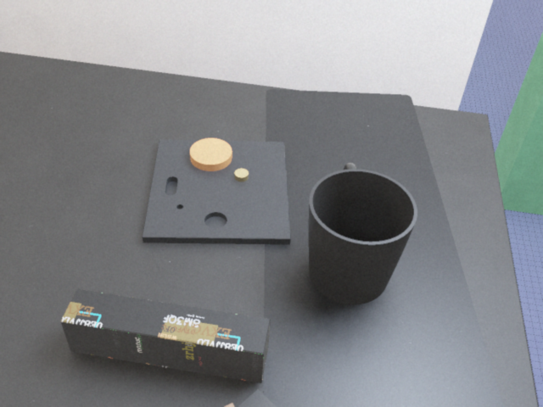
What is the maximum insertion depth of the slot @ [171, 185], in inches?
~0.3 inches
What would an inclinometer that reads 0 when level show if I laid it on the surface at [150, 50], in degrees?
~90 deg
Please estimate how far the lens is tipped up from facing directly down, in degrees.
~46 deg
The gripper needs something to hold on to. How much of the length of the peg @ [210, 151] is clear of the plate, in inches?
~0.4 inches
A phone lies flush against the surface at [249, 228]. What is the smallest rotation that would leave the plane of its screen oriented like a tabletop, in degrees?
~0 deg
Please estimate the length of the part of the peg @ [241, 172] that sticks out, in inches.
~0.3 inches
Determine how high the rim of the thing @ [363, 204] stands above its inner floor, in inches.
~3.6 inches
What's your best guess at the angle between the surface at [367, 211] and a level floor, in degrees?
~85 deg
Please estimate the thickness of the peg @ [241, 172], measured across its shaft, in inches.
~0.6 inches
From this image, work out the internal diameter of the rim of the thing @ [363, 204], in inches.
~3.5 inches
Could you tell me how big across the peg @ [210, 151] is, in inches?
~1.9 inches
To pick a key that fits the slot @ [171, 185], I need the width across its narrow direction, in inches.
~0.5 inches
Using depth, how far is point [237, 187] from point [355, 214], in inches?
~5.6 inches
